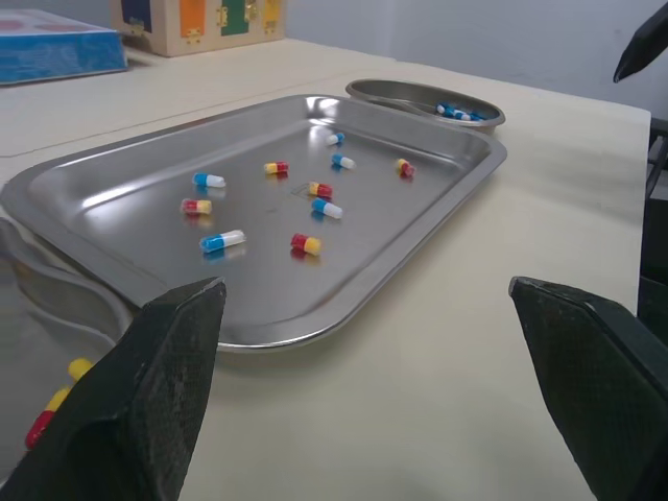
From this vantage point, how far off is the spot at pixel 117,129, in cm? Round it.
36
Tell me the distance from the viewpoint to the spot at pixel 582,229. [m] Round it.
0.27
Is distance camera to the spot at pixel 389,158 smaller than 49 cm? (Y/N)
Y
